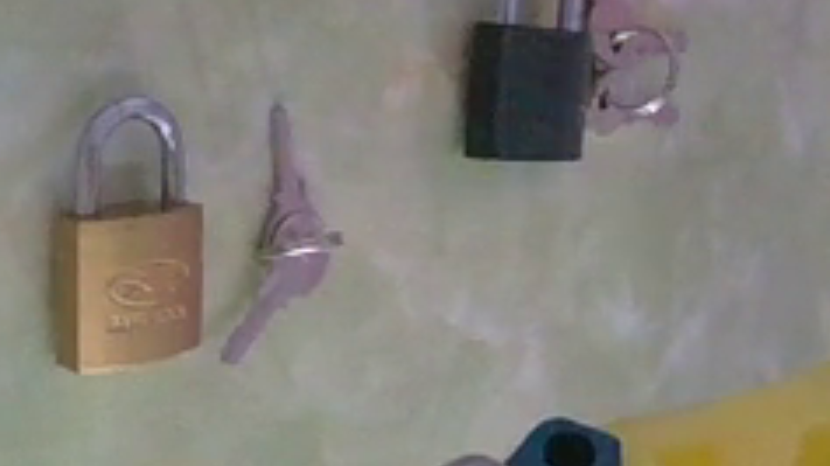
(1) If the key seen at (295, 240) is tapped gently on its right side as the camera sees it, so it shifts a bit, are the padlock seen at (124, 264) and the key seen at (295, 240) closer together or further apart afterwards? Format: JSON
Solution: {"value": "closer together"}
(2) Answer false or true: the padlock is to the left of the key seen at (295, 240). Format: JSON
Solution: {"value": "true"}
